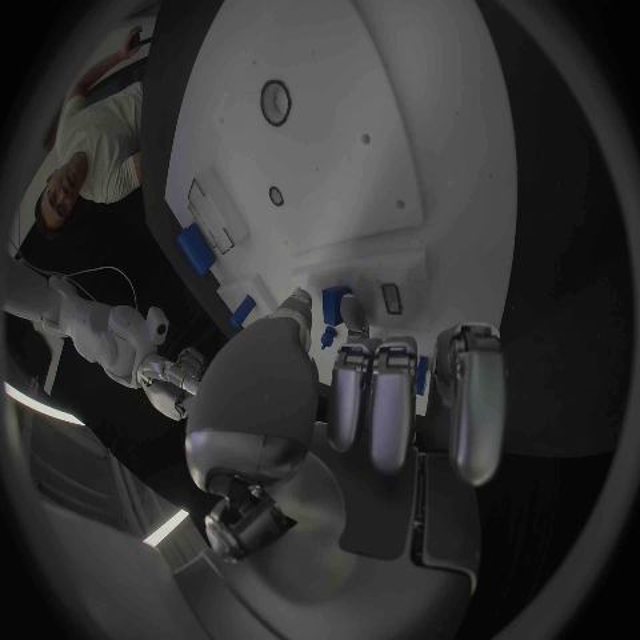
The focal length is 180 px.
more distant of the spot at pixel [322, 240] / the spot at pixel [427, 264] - the spot at pixel [322, 240]
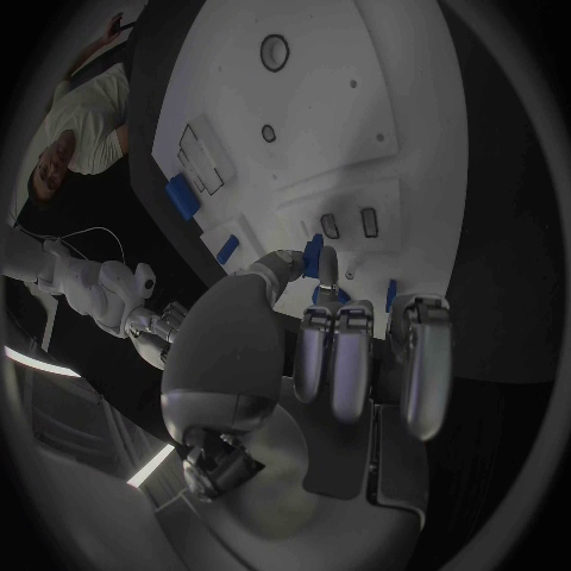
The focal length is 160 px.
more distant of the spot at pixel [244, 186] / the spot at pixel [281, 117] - the spot at pixel [244, 186]
